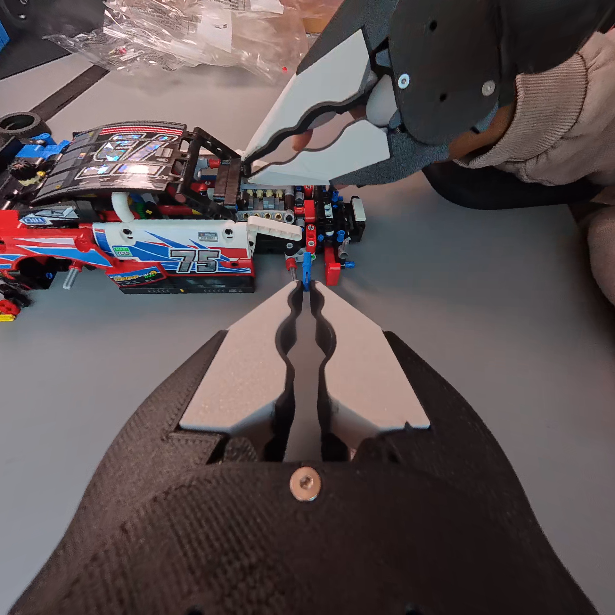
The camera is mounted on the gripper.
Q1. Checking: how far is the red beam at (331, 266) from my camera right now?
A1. 193 mm

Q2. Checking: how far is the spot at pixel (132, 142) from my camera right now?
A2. 167 mm

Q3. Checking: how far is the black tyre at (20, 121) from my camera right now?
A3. 277 mm

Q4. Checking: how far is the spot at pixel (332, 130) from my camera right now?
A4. 318 mm

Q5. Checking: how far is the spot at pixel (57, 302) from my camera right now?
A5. 188 mm

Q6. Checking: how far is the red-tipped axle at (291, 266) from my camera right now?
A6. 202 mm

